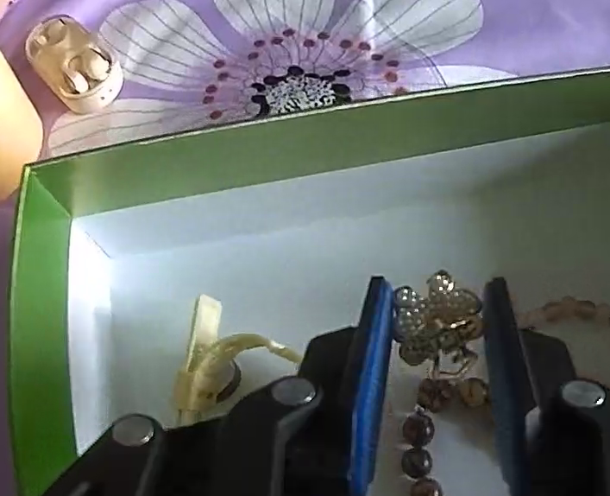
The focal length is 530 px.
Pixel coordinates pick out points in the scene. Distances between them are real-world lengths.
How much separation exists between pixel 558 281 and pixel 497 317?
0.11 m

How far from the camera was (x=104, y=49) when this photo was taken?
0.26m

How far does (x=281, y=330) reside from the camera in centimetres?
20.1

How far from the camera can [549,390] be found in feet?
0.26

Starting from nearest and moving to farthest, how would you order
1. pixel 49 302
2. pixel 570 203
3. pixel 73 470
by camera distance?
pixel 73 470 → pixel 49 302 → pixel 570 203

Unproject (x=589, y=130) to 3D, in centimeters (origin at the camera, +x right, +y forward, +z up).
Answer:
(11.2, 18.4, 4.5)

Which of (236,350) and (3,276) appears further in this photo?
(3,276)

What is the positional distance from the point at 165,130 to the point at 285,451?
0.20m

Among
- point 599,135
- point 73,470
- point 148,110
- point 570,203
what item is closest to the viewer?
point 73,470

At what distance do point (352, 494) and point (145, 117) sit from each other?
220 millimetres

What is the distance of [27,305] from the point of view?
144 mm

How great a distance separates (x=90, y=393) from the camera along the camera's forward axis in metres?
0.17

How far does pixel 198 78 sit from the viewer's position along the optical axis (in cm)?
26.0

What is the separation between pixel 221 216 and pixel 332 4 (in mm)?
151

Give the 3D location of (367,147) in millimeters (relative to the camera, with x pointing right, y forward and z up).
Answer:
(20, 173, 33)

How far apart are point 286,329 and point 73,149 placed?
14.2cm

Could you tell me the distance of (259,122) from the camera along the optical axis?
0.504ft

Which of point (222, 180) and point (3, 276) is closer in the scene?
point (222, 180)

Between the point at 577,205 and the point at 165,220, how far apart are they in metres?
0.17

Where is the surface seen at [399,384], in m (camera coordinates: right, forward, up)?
(0.032, 0.189, -0.050)

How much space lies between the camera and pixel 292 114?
0.15 meters

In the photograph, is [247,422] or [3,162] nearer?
[247,422]

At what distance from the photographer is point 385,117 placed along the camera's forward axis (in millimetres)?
160
